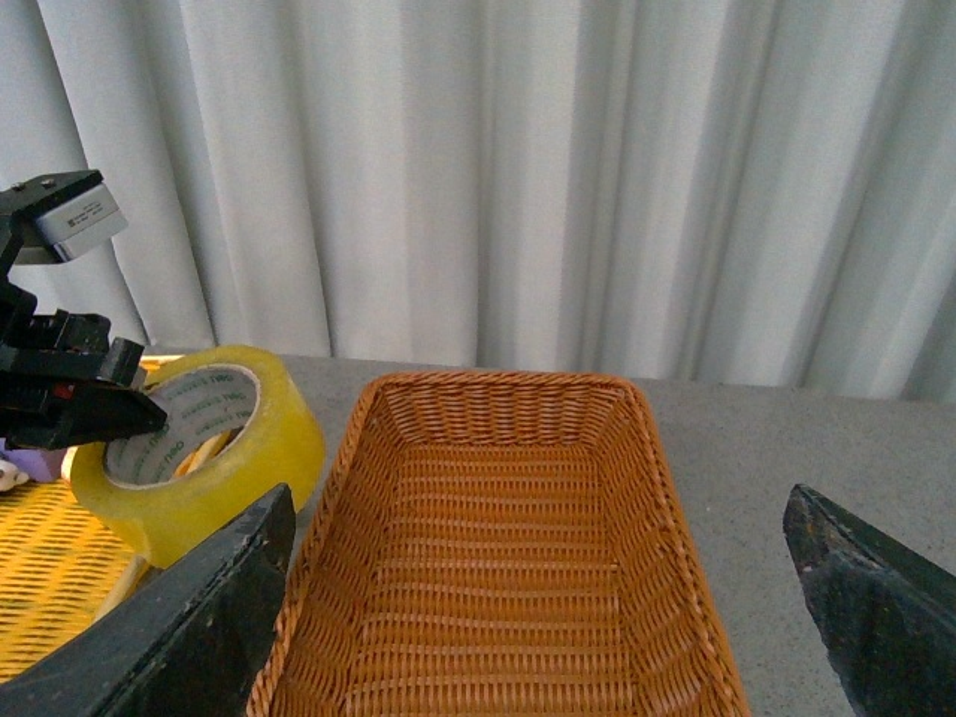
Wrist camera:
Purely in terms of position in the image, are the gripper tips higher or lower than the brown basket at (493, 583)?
In the image, the gripper tips appear higher than the brown basket at (493, 583).
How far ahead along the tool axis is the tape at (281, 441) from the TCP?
Something like 18.2 centimeters.
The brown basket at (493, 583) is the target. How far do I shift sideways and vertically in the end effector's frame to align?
It's 0.2 centimeters to the right and 26.7 centimeters down in the gripper's frame.
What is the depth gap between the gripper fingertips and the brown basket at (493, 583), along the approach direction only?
20.5 centimeters or so.
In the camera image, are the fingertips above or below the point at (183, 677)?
The fingertips appear above the point at (183, 677) in the camera image.
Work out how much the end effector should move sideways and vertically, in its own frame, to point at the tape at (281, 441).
The in-plane displacement from the gripper axis to the tape at (281, 441) amounts to 11.5 centimeters to the left and 12.7 centimeters down.
